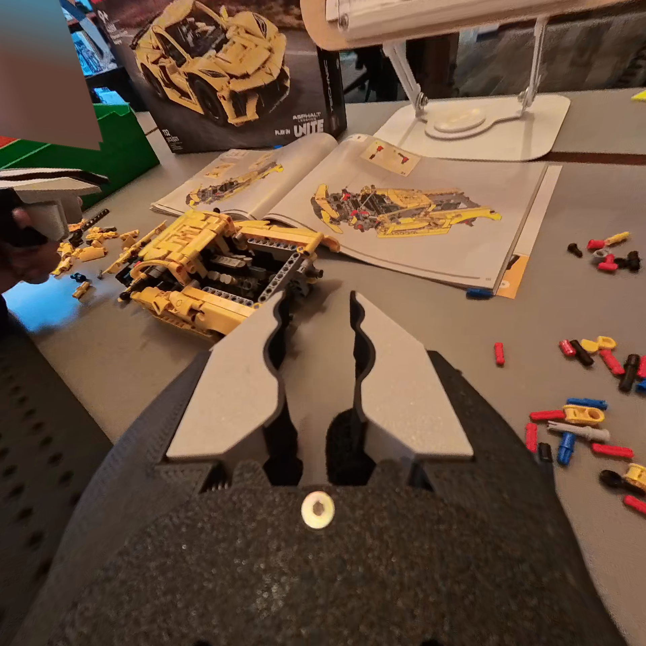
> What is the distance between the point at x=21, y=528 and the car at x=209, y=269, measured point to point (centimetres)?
20.8 centimetres
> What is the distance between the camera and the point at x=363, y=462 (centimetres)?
16.2 centimetres
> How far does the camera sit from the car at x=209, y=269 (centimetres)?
25.2 centimetres
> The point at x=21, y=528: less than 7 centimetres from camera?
no
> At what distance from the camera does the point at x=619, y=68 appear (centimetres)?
169.7 centimetres
